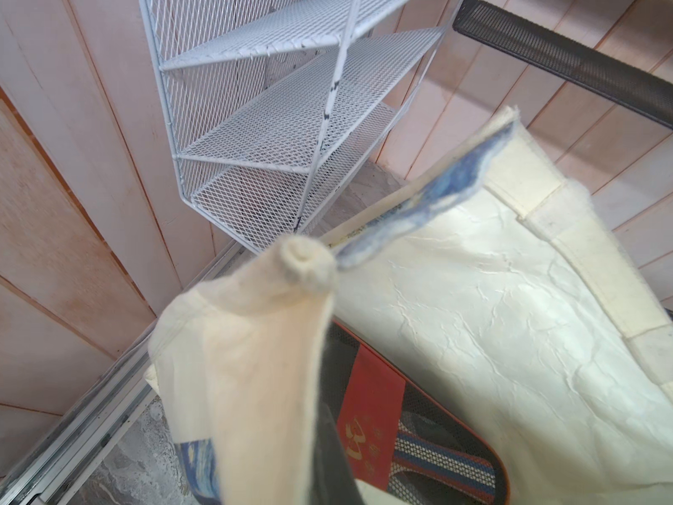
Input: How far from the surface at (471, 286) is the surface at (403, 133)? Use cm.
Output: It's about 39.3 centimetres.
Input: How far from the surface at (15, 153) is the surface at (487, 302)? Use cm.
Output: It's about 32.4 centimetres.
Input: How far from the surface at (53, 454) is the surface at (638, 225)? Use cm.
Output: It's about 78.8 centimetres.
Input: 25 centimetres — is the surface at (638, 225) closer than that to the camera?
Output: nope
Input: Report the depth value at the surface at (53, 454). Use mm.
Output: Somewhere near 238 millimetres.
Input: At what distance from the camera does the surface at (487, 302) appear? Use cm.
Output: That's 22.2 centimetres.
